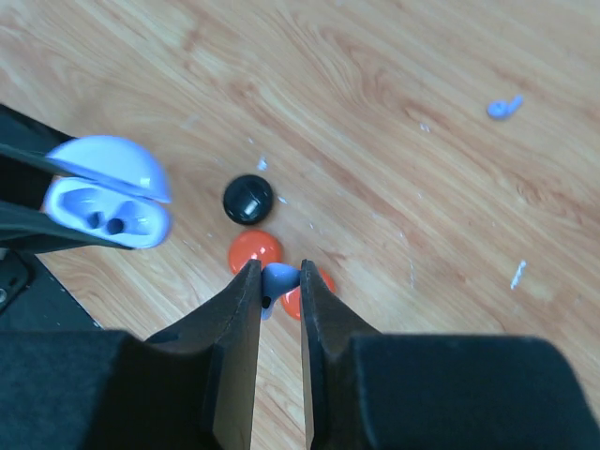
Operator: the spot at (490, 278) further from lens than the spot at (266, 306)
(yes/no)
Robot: yes
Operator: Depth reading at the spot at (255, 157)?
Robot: approx. 0.365 m
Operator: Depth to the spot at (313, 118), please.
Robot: approx. 0.364 m
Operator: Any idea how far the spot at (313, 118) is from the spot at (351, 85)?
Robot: approx. 0.050 m
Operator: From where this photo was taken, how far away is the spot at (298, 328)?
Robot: approx. 0.331 m
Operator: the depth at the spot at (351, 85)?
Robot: approx. 0.364 m
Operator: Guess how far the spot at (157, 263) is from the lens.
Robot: approx. 0.359 m
